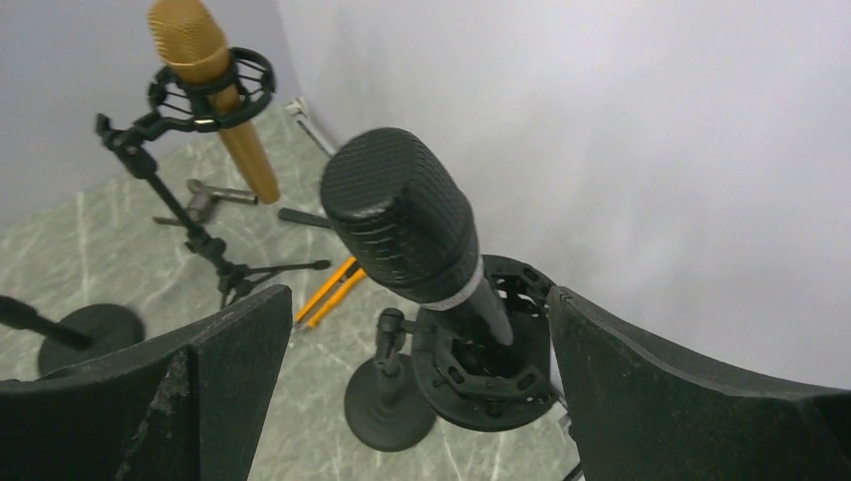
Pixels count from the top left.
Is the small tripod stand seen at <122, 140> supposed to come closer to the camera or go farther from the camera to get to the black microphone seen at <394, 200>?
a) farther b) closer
b
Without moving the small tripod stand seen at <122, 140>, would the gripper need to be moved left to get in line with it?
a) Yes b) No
a
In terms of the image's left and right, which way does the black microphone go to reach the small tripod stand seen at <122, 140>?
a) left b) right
a
